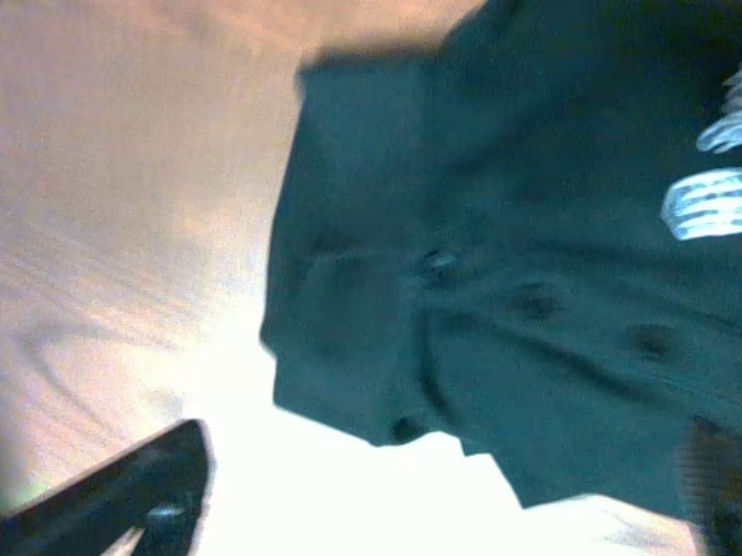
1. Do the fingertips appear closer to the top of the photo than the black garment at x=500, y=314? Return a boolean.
false
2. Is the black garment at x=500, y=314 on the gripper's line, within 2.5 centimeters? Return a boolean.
false
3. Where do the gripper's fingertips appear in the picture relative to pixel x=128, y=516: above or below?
above
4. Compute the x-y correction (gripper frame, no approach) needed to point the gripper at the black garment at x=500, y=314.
2.3 centimeters right and 2.8 centimeters down
